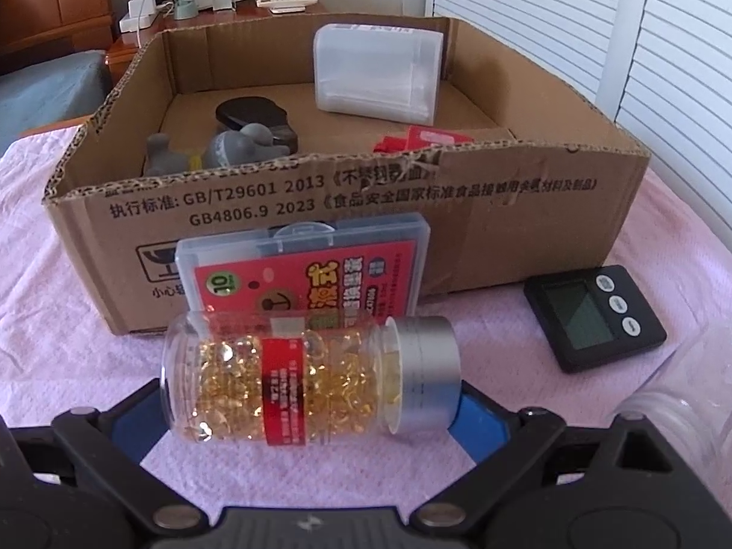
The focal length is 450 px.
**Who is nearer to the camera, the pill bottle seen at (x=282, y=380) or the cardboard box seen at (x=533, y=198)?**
pill bottle

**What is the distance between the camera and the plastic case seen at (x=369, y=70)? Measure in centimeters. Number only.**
26.6

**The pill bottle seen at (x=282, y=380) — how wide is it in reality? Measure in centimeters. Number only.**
4.0

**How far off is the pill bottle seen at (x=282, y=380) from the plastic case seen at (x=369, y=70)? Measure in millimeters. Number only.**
220

